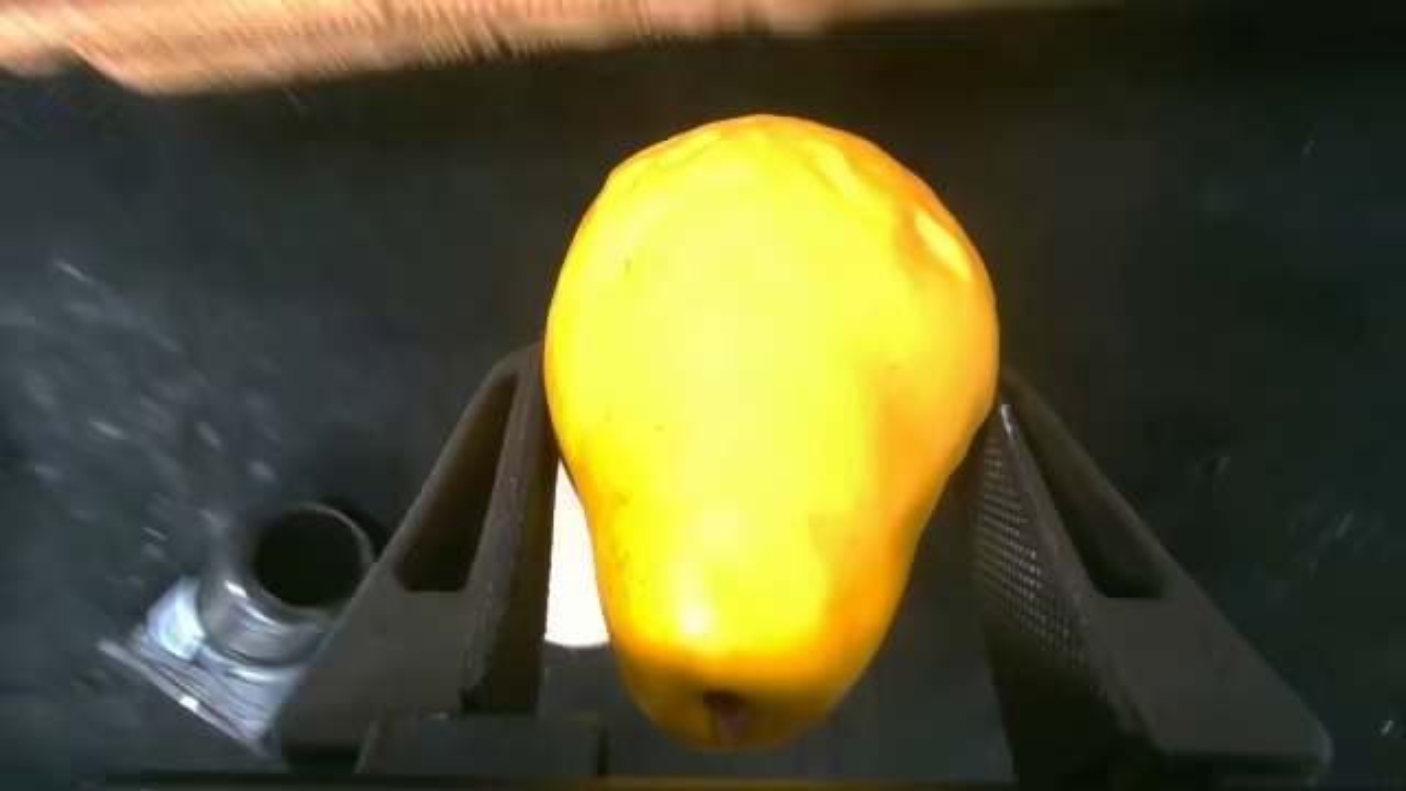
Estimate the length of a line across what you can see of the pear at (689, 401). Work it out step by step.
Actual span ≈ 6.1 cm
Opposite edges: (546, 334), (930, 513)
Span in pixels = √((930 − 546)² + (513 − 334)²) = 424 px
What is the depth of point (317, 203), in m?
0.216
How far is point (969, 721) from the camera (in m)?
0.257
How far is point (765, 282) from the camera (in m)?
0.091
